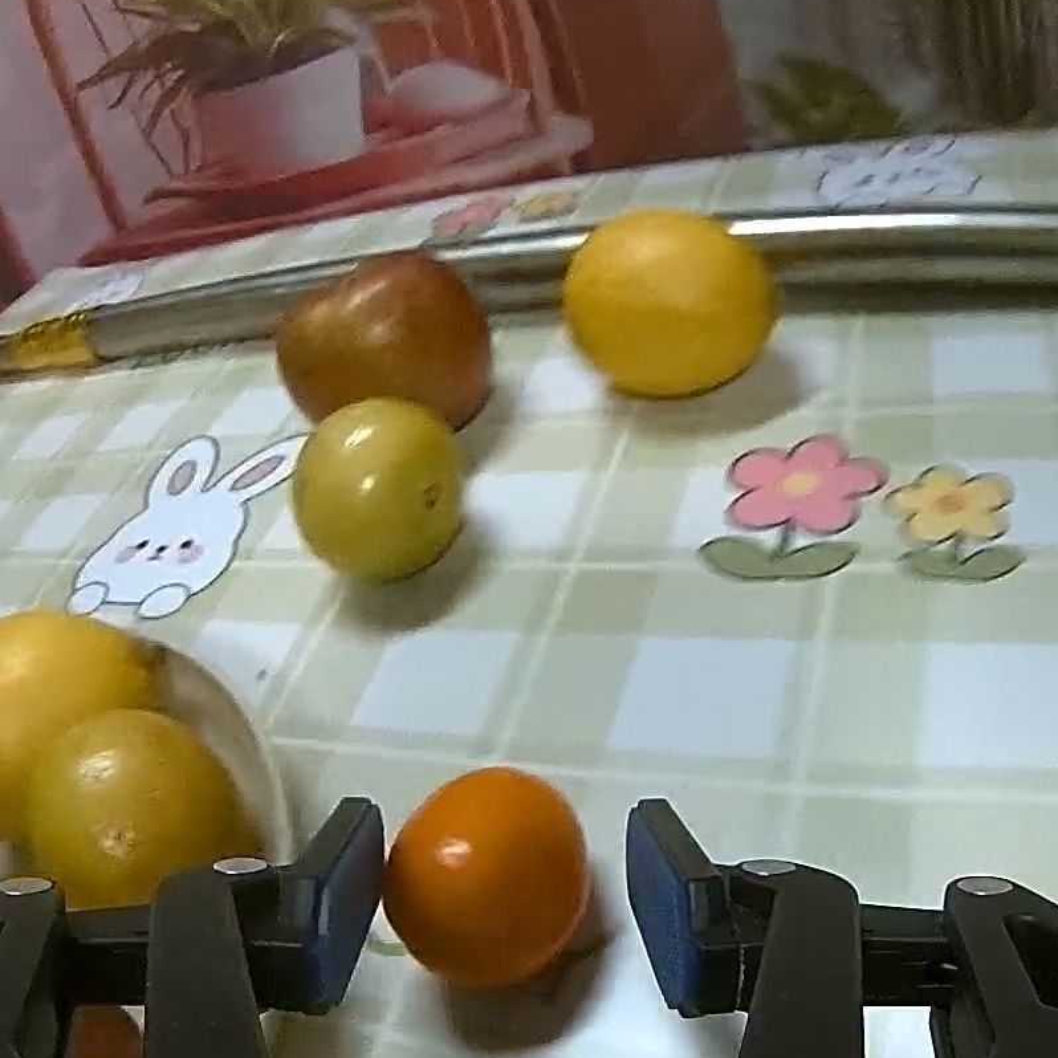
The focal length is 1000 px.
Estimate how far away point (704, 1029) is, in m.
0.157
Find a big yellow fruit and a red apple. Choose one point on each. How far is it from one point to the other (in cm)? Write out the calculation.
Big yellow fruit: at (24, 679), depth: about 20.3 cm
Red apple: at (401, 332), depth: about 28.0 cm
Offset across the image: about 12.2 cm
Depth offset = 28.0 - 20.3 = 7.7 cm
Distance = sqrt(offset across the image^2 + depth offset^2) = sqrt(12.2^2 + 7.7^2) = 14.4 cm
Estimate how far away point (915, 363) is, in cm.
27.0
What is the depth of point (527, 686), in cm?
22.9
